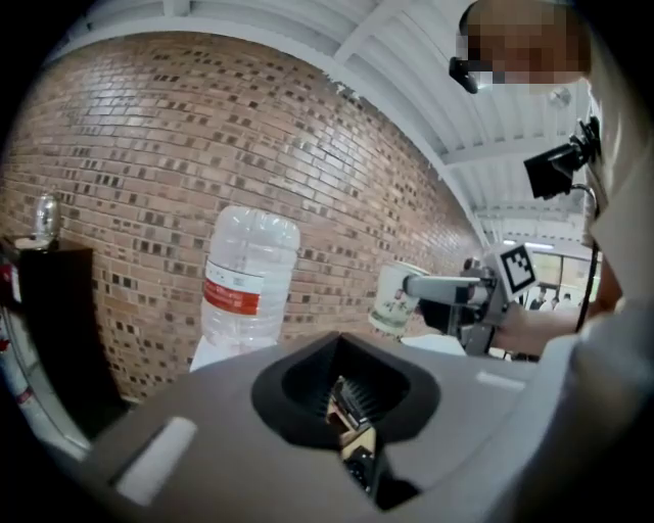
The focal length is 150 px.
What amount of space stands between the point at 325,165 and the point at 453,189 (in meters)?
1.907

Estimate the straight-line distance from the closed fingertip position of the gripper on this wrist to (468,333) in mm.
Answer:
181

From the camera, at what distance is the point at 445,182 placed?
4.996ft

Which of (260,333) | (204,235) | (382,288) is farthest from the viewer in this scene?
(204,235)

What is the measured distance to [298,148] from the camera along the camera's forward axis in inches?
26.66

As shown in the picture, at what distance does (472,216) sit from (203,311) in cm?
362.7

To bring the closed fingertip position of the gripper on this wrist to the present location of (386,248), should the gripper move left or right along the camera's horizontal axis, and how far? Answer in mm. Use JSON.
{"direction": "right", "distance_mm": 386}

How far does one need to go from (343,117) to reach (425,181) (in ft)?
3.243

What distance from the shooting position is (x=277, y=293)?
15.15 inches

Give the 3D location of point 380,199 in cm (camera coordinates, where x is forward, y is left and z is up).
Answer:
(99.6, -32.9, 41.4)

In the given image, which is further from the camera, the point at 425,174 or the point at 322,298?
the point at 425,174

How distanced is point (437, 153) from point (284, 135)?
1.959m

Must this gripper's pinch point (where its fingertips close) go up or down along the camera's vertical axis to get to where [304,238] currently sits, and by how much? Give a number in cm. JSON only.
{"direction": "up", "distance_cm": 16.1}

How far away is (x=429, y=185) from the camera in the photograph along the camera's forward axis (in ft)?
4.337

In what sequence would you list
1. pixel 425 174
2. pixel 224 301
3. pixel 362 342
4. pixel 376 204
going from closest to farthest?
pixel 362 342
pixel 224 301
pixel 376 204
pixel 425 174

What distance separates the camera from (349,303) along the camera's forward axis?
3.207ft

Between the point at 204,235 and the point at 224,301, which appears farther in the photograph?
the point at 204,235

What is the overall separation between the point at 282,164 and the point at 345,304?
87.1 cm

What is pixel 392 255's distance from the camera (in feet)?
3.716

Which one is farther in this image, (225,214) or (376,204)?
(376,204)

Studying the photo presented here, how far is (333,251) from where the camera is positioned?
0.863 metres

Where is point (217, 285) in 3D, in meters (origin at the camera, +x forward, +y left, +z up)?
(0.307, 0.268, -0.060)

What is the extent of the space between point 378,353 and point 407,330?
1.682 m

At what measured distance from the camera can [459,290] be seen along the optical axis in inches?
5.54

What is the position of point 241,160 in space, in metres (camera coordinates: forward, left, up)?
(0.559, 0.405, 0.442)

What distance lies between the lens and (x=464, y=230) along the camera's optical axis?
2060 mm

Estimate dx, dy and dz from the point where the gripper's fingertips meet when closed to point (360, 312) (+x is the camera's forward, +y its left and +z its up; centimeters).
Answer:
(92.8, -18.4, -31.3)
